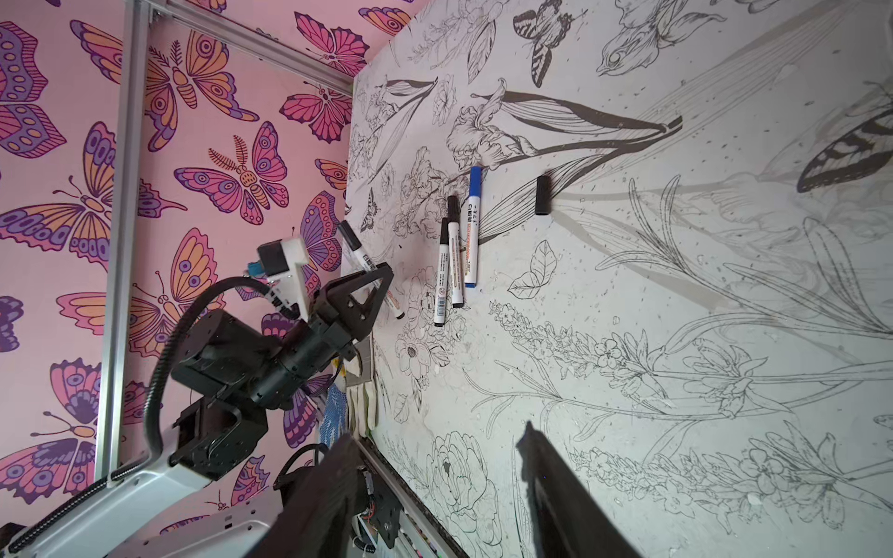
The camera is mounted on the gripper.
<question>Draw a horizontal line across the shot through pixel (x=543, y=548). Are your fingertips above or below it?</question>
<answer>In the shot, the fingertips are above pixel (x=543, y=548).</answer>
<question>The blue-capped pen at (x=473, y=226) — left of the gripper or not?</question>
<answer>No</answer>
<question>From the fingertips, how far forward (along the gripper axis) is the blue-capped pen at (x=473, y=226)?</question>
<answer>Estimated 29.5 cm.</answer>
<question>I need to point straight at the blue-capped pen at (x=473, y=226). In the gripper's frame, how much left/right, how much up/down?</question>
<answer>Go 4.6 cm to the right and 3.6 cm down.</answer>
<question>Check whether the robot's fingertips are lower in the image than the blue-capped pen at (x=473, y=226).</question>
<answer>Yes.</answer>
